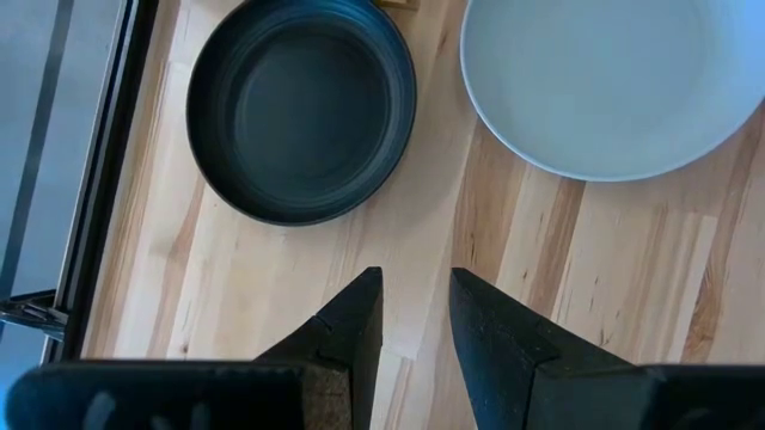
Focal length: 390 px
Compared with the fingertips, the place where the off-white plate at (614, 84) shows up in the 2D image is higher.
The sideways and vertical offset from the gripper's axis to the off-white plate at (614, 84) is 6 inches right and 2 inches up.
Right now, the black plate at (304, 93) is 10 inches from the gripper tips.
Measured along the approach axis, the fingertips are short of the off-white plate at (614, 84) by 8 inches.
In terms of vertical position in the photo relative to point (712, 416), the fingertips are further up.
